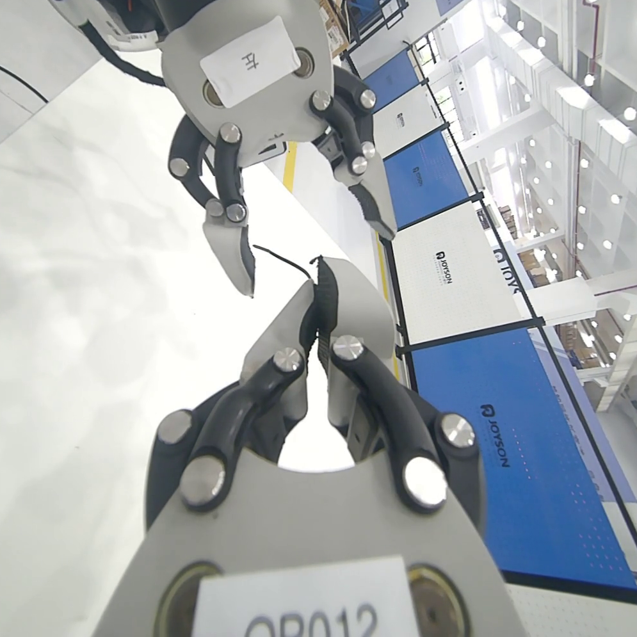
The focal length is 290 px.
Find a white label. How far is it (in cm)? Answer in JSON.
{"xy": [255, 60], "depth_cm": 11.8}
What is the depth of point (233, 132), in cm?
12.2
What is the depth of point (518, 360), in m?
1.67
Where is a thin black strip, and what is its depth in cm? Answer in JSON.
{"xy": [527, 323], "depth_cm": 174.6}
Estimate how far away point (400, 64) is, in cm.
384.5
